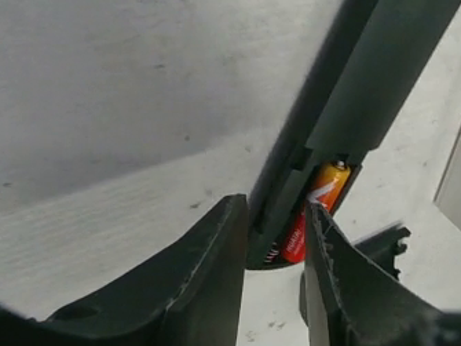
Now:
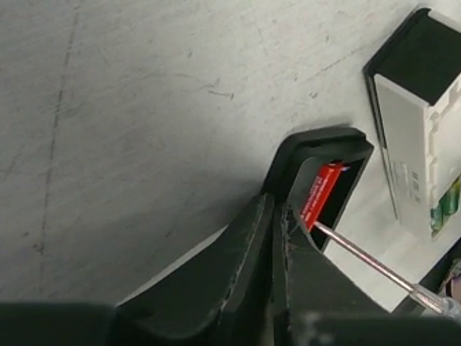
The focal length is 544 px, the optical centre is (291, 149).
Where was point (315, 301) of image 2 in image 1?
on the gripper
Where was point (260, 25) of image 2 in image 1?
out of view
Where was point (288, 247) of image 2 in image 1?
on the gripper
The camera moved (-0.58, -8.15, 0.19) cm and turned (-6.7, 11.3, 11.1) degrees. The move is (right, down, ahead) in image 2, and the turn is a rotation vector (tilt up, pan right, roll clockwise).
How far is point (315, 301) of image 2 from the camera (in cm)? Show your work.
In image 1: it moves with the camera, so can't triangulate
Depth by eye ≈ 8.0 cm
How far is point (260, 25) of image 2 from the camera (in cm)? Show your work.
In image 1: out of view, so can't triangulate
Depth by eye ≈ 11.2 cm
